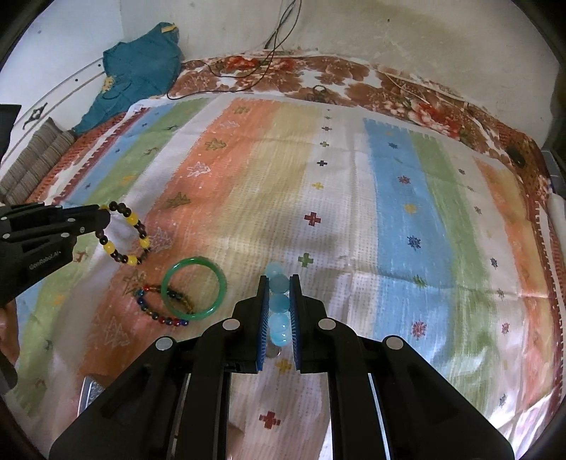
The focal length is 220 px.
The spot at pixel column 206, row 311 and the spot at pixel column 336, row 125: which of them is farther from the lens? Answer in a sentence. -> Of the spot at pixel column 206, row 311 and the spot at pixel column 336, row 125, the more remote from the camera is the spot at pixel column 336, row 125.
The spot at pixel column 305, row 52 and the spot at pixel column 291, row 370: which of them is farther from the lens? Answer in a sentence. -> In this photo, of the spot at pixel column 305, row 52 and the spot at pixel column 291, row 370, the more distant one is the spot at pixel column 305, row 52.
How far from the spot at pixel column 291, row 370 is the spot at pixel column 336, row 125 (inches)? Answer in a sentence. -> Measured in 3D, the distance from the spot at pixel column 336, row 125 to the spot at pixel column 291, row 370 is 17.0 in.
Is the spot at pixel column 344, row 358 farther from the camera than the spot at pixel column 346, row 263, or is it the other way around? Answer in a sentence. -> Comparing the spot at pixel column 346, row 263 and the spot at pixel column 344, row 358, the more distant object is the spot at pixel column 346, row 263.
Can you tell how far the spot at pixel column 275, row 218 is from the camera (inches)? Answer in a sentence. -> From the viewpoint of this photo, the spot at pixel column 275, row 218 is 10.5 in away.
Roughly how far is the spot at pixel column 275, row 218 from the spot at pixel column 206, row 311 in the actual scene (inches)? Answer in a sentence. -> In the real scene, the spot at pixel column 275, row 218 and the spot at pixel column 206, row 311 are separated by 5.4 in, point to point.
